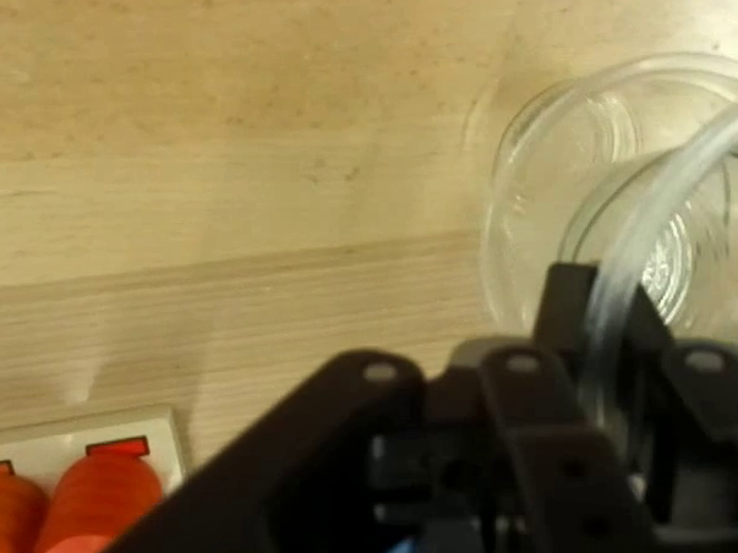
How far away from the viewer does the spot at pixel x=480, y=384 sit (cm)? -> 12.3
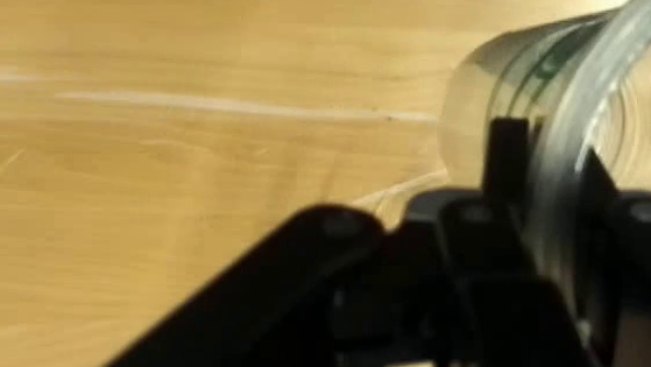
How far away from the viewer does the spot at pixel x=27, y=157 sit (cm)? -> 36.2
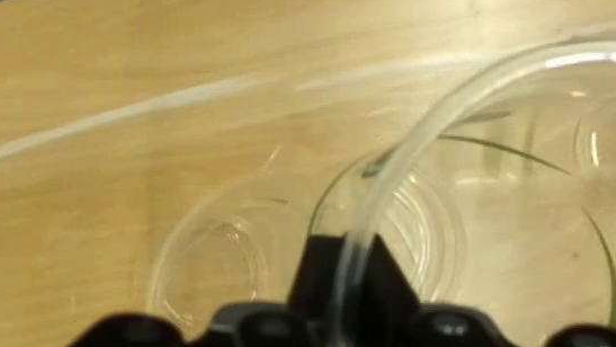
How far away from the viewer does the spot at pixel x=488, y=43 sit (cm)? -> 40.1
